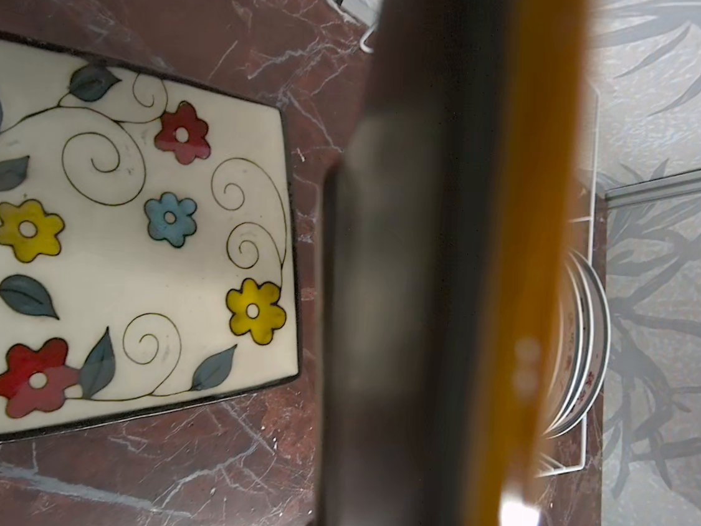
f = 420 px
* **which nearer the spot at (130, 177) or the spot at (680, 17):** The spot at (130, 177)
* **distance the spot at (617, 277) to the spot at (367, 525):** 100 centimetres
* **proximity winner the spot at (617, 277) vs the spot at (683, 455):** The spot at (683, 455)
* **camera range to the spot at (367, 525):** 6 centimetres
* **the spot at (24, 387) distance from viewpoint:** 23 centimetres
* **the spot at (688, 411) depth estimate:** 73 centimetres
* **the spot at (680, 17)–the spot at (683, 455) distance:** 68 centimetres
